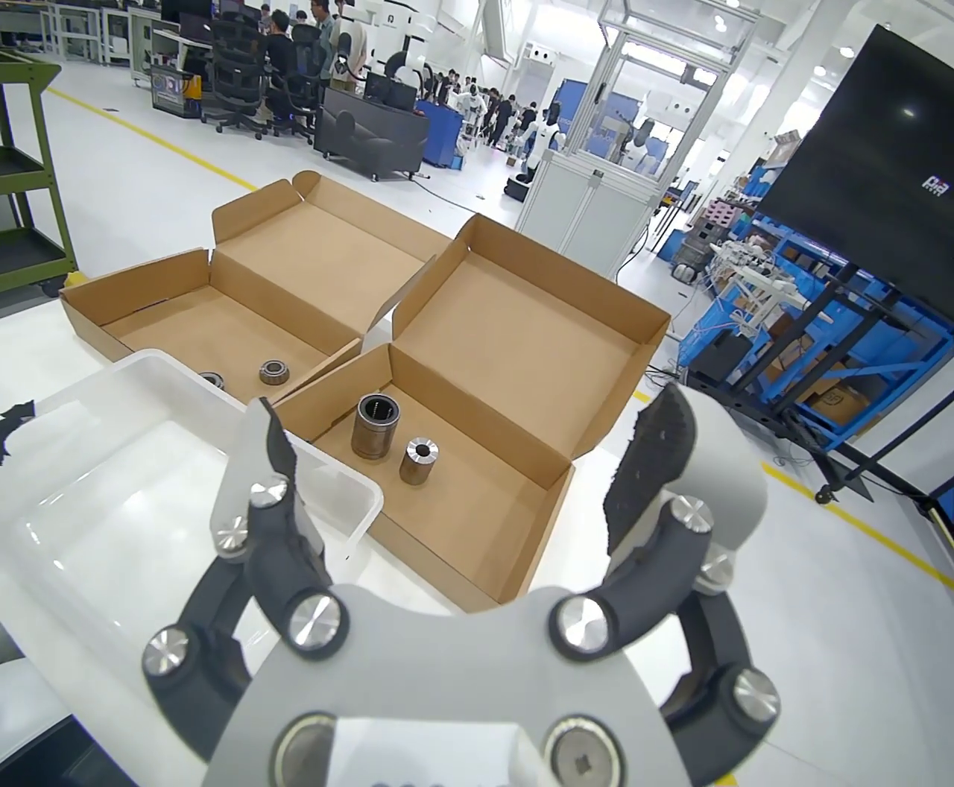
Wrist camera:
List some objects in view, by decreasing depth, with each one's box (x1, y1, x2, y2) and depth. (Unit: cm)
1. white humanoid robot: [449, 84, 487, 150]; 518.3 cm
2. white humanoid robot: [516, 101, 566, 183]; 403.1 cm
3. black office chair: [268, 40, 321, 145]; 314.8 cm
4. white humanoid robot: [343, 0, 437, 87]; 272.8 cm
5. black office chair: [200, 20, 268, 139]; 267.1 cm
6. black flat-screen monitor: [180, 13, 212, 43]; 260.4 cm
7. black flat-screen monitor: [161, 0, 212, 23]; 259.2 cm
8. open cardboard box: [61, 172, 450, 402]; 55.8 cm
9. open cardboard box: [277, 215, 669, 611]; 50.5 cm
10. metal bearing: [259, 359, 290, 385]; 48.4 cm
11. metal cylinder: [351, 394, 400, 460]; 44.7 cm
12. metal cylinder: [399, 437, 439, 485]; 43.4 cm
13. translucent plastic bin: [0, 350, 383, 698]; 33.1 cm

